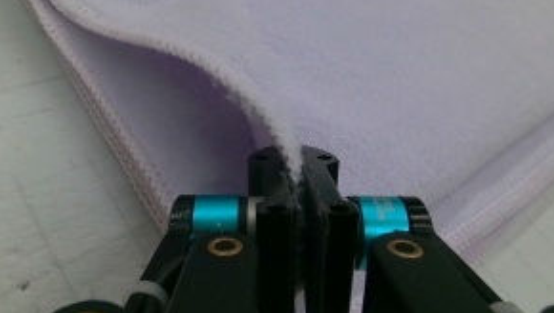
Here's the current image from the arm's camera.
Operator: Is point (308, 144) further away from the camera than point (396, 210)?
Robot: Yep.
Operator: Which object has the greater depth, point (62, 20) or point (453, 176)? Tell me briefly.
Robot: It would be point (453, 176).
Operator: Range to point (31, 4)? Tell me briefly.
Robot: Point (31, 4) sits about 10.4 cm away.
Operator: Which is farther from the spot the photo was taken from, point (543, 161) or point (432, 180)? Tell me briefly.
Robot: Point (543, 161), by depth.
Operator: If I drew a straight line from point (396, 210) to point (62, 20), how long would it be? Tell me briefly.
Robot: Around 9.5 cm.
